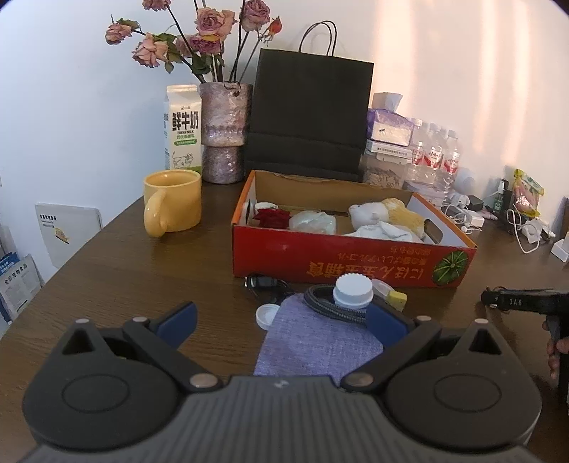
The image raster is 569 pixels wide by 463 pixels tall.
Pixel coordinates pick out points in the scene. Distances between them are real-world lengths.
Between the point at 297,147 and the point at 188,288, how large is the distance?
40.8 centimetres

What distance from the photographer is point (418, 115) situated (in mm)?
614

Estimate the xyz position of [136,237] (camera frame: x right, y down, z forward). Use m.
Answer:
(-0.230, -0.001, 0.373)

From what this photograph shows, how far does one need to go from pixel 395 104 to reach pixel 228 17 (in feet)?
1.291

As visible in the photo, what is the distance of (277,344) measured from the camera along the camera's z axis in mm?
204

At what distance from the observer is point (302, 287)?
311 millimetres

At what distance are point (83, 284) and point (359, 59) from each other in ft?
2.455

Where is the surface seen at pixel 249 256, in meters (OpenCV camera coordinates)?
(-0.038, 0.021, 0.298)

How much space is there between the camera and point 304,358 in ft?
0.631

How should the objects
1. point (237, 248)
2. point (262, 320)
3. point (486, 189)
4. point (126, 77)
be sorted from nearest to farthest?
point (262, 320)
point (237, 248)
point (126, 77)
point (486, 189)

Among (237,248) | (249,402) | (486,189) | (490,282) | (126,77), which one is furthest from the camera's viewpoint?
(486,189)

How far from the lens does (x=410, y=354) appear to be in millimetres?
69

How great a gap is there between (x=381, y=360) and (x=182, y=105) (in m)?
0.565

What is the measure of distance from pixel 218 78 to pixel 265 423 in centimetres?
60.8

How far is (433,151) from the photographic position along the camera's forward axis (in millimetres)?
616

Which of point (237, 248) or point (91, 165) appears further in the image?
point (91, 165)

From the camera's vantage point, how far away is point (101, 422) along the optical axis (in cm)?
3.6

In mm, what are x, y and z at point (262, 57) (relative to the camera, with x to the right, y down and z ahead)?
(-45, -392, 482)

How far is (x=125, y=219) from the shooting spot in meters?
0.420

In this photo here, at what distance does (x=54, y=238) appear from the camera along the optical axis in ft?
2.781

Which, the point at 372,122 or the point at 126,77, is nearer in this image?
the point at 372,122

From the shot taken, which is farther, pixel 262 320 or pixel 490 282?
pixel 490 282

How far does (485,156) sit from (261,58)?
72.9cm
